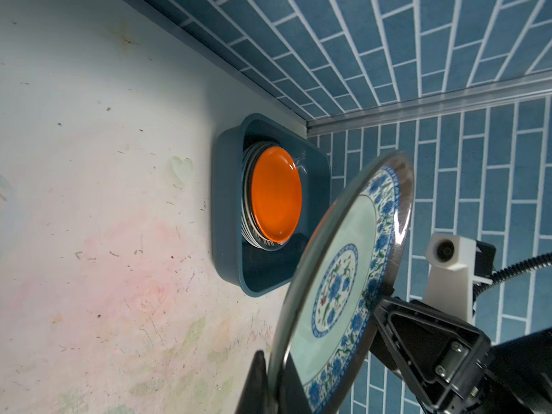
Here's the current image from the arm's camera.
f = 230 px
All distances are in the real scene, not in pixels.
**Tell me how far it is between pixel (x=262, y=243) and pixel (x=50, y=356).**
Looks like 27.4 centimeters.

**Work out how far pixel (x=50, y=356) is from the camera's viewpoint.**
19.2 centimeters from the camera.

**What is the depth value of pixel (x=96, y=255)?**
22.5 centimeters from the camera.

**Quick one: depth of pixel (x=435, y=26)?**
It's roughly 33.1 centimeters from the lens.

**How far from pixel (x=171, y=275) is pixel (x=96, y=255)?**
That's roughly 9.1 centimeters.

